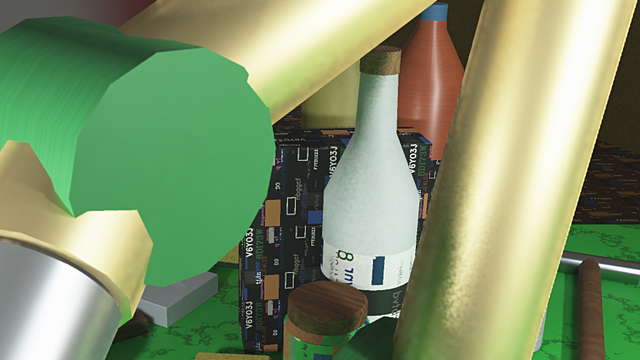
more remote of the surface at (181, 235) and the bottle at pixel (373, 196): bottle at pixel (373, 196)
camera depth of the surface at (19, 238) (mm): 245
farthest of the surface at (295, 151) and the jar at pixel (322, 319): surface at (295, 151)
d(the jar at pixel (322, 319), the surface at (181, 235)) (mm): 249
